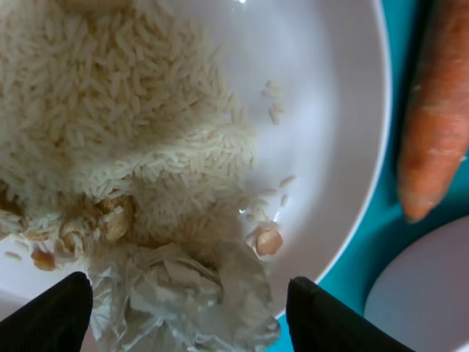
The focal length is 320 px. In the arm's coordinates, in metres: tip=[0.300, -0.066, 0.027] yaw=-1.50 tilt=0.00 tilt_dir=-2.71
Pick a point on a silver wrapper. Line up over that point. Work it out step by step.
Silver wrapper: at (181, 299)
Where the gripper would land: (187, 289)
Error right in the picture ≈ -0.002 m
Error up in the picture ≈ 0.001 m
Picture right, in the arm's axes = (cos(yaw), sin(yaw)) = (cos(-1.50), sin(-1.50)) = (0.071, -0.997)
Picture up, in the arm's axes = (-sin(yaw), cos(yaw)) = (0.997, 0.071)
Move = error right * picture right + error up * picture up = -0.002 * (0.071, -0.997) + 0.001 * (0.997, 0.071) = (0.001, 0.002) m
Target = tip + move = (0.300, -0.066) + (0.001, 0.002) = (0.301, -0.064) m
Distance to move = sqrt(0.001^2 + 0.002^2) = 0.002 m
Already lined up (within 0.02 m)? 0.002 < 0.02, so yes
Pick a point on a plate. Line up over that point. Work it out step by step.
Plate: at (336, 147)
Where the gripper would land: (187, 289)
Error right in the picture ≈ 0.047 m
Error up in the picture ≈ 0.038 m
Picture right, in the arm's axes = (cos(yaw), sin(yaw)) = (cos(-1.50), sin(-1.50)) = (0.071, -0.997)
Picture up, in the arm's axes = (-sin(yaw), cos(yaw)) = (0.997, 0.071)
Move = error right * picture right + error up * picture up = 0.047 * (0.071, -0.997) + 0.038 * (0.997, 0.071) = (0.041, -0.044) m
Target = tip + move = (0.300, -0.066) + (0.041, -0.044) = (0.341, -0.110) m
Distance to move = sqrt(0.041^2 + (-0.044)^2) = 0.060 m
Already lined up (within 0.02 m)? 0.060 >= 0.02, so no
